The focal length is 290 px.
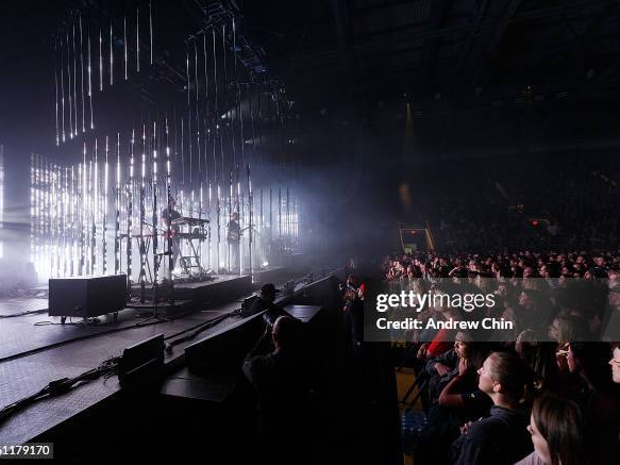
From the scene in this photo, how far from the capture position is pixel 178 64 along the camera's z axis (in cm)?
690

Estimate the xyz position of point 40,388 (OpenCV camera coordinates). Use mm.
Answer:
(-1854, 1077, 1955)

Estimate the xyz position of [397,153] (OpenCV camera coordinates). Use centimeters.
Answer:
(499, -451, 1669)

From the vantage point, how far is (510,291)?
4.59m

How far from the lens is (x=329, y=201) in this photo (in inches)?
622

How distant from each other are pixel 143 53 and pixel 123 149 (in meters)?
2.78

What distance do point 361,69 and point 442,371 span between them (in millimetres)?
12209

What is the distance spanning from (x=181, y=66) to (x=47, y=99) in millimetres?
2846

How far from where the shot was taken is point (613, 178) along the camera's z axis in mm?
15842

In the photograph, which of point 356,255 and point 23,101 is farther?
point 356,255

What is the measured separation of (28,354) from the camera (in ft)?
8.64

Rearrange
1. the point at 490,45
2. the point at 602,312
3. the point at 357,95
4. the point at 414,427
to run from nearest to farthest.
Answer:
the point at 414,427
the point at 602,312
the point at 490,45
the point at 357,95

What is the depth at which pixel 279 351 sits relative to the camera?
2218 millimetres

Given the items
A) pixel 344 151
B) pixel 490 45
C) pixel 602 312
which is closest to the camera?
pixel 602 312

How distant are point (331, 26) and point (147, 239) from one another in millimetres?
8396

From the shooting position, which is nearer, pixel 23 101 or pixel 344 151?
pixel 23 101

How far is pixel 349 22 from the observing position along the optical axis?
8486mm

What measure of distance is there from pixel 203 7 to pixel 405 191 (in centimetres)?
1414

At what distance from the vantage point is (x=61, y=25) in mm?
4941

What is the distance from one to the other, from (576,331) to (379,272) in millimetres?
10133

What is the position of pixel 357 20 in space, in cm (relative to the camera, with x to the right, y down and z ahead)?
(145, -645, 884)

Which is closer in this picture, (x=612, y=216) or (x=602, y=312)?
(x=602, y=312)

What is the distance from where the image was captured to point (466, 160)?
1715 cm
